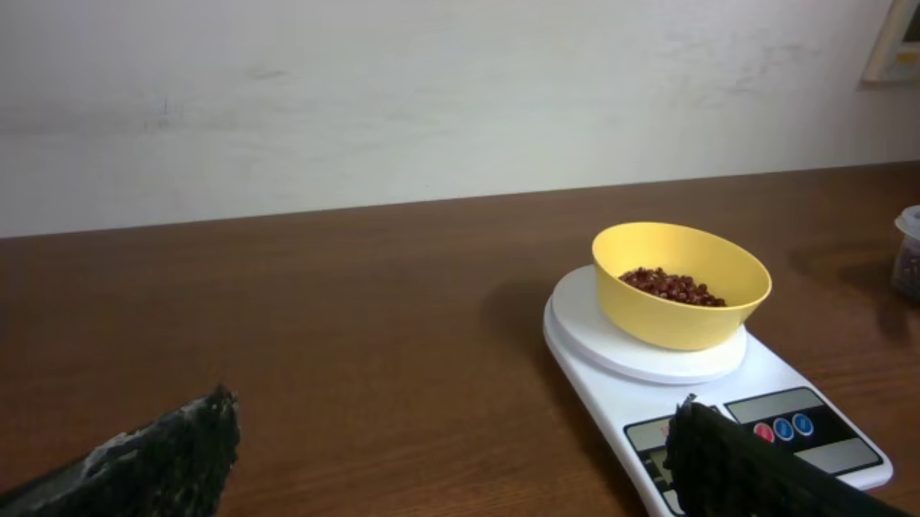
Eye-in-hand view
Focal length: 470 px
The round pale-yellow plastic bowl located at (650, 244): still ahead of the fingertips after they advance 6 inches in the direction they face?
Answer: yes
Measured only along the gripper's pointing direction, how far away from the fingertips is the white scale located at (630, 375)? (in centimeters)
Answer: 17.4
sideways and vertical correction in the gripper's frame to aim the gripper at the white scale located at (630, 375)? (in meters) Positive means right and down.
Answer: +0.113, +0.134
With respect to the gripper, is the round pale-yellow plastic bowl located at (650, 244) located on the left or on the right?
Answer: right
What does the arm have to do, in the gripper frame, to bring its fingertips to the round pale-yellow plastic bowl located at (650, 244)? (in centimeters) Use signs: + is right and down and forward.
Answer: +15.8, +8.7, +28.3
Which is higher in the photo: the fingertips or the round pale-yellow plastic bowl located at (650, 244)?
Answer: the round pale-yellow plastic bowl located at (650, 244)
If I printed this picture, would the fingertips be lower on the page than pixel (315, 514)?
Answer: no
